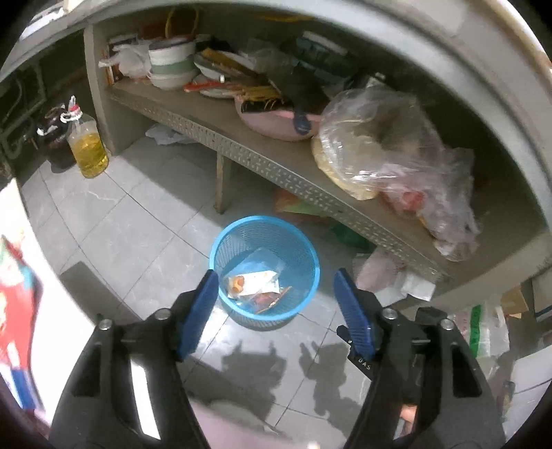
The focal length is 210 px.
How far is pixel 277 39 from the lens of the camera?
19.41 inches

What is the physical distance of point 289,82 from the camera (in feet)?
1.386

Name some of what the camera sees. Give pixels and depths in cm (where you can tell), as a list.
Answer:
- low shelf (262, 159): 43.9 cm
- blue bin (221, 238): 47.2 cm
- grey floor tiles (138, 221): 66.1 cm
- pink bowl (269, 123): 40.8 cm
- big plastic bag (380, 138)
- trash (254, 285): 58.6 cm

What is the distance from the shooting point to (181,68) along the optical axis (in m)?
0.465

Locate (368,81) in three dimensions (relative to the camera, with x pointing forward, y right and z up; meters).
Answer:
(0.508, 0.284, 0.426)

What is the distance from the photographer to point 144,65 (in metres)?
0.478

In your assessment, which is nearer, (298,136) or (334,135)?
(334,135)

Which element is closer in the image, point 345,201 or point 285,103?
point 285,103

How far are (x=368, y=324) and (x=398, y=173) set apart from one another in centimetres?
22.6

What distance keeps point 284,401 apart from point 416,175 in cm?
66.6

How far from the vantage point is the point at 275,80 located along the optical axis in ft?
1.300

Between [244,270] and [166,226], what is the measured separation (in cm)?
32.7

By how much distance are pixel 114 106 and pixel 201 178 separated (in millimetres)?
538

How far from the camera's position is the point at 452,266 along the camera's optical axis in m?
0.391

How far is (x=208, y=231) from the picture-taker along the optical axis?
0.712 m

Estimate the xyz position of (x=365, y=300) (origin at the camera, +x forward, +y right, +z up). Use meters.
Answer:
(0.089, 0.042, -0.038)

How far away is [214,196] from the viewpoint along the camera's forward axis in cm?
79.9

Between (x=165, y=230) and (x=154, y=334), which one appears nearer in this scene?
(x=154, y=334)
